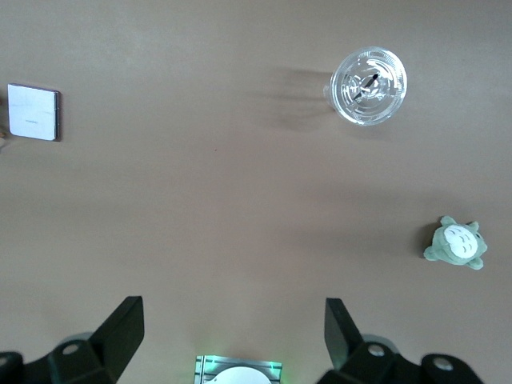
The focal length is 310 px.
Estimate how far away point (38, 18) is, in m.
0.500
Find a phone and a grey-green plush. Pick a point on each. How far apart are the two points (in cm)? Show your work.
Phone: at (34, 111), depth ≈ 52.2 cm
Grey-green plush: at (454, 242), depth ≈ 55.9 cm
Offset across the image ≈ 77.4 cm
Depth offset = 55.9 - 52.2 = 3.7 cm
Total distance = √(offset across the image² + depth offset²) = √(77.4² + 3.7²) = 77.5 cm
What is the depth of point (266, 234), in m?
0.613
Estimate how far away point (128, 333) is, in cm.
13.3
